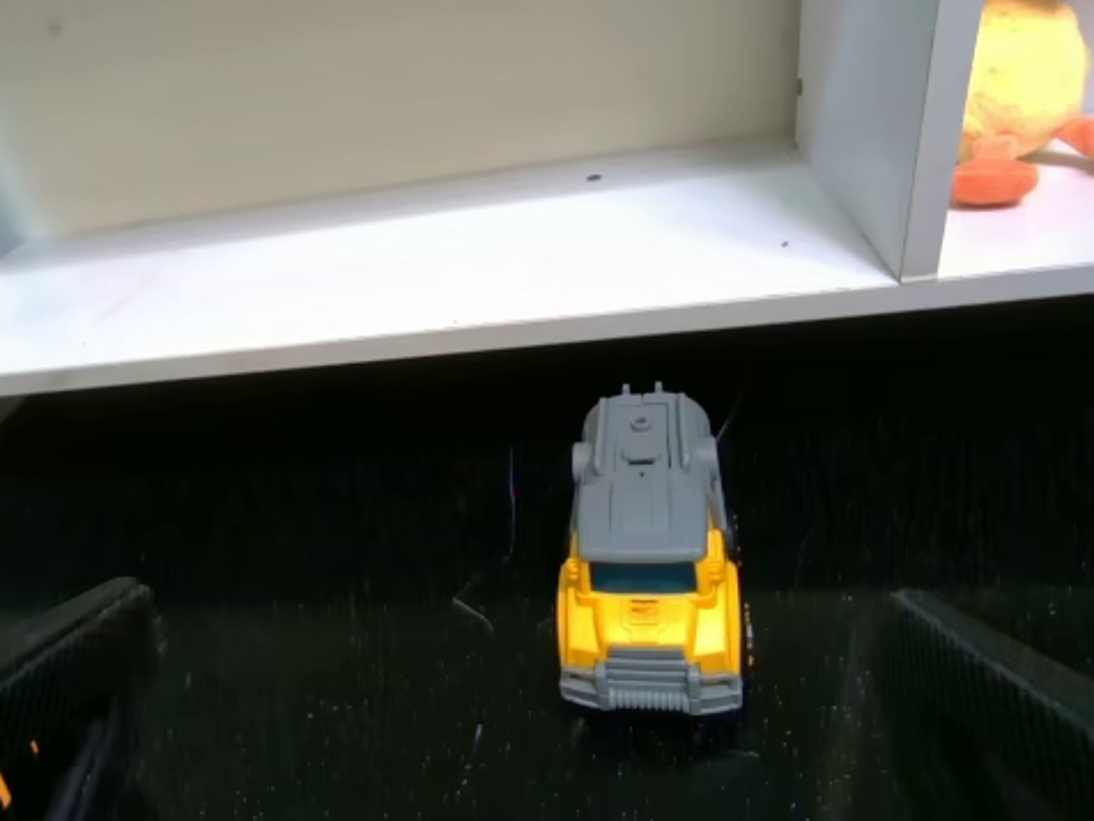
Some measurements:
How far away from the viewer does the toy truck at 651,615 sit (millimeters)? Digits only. 227
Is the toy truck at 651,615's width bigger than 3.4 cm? Yes
